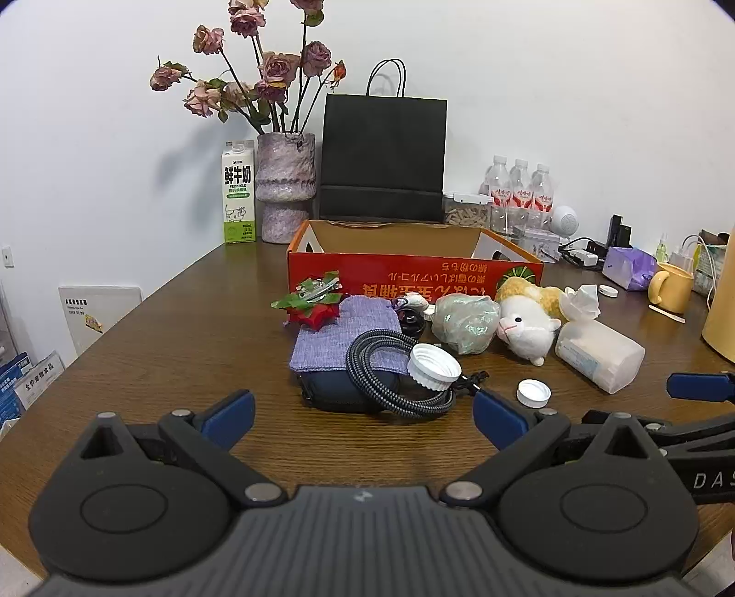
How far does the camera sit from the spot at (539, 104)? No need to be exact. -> It's roughly 68 centimetres from the lens.
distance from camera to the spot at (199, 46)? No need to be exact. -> Maybe 47 centimetres.
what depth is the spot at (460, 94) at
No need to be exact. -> Approximately 69 centimetres.
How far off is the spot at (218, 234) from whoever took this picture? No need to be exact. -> Maybe 83 centimetres.
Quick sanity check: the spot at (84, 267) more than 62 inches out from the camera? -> No
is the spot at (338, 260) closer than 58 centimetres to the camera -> Yes
